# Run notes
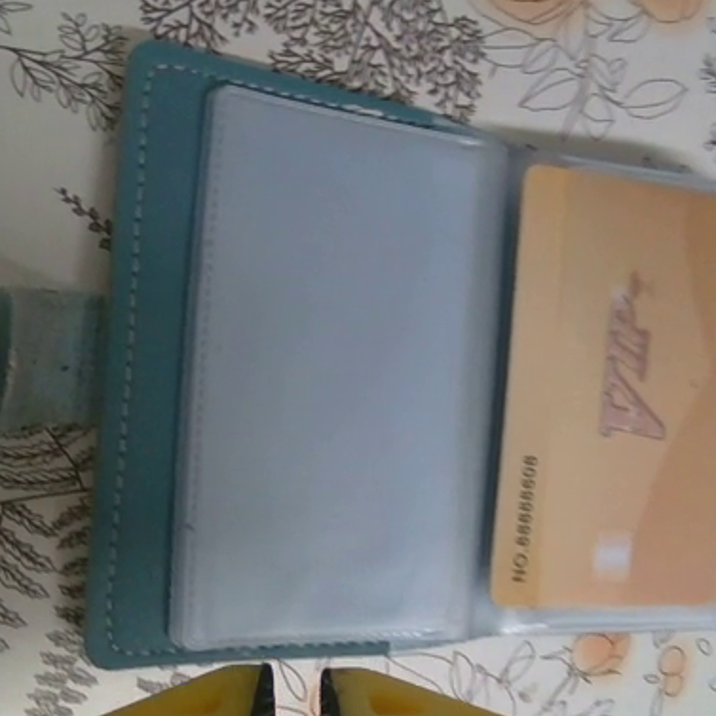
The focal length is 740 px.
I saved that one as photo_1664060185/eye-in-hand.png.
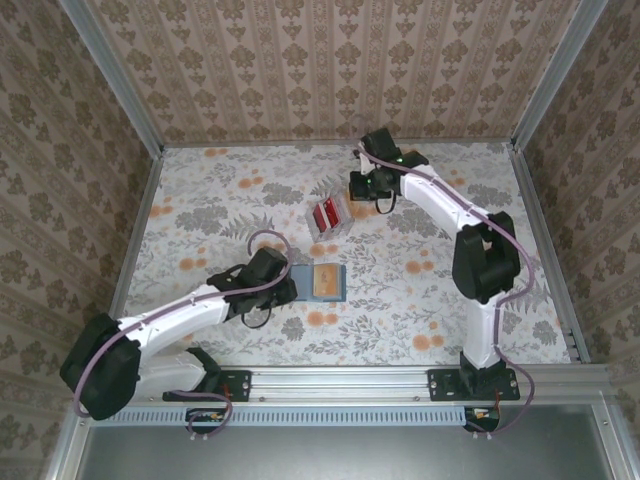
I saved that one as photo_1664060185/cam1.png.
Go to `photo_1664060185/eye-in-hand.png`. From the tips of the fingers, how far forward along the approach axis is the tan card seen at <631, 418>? 6.6 cm
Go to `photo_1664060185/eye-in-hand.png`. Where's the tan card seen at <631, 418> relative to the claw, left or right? Right
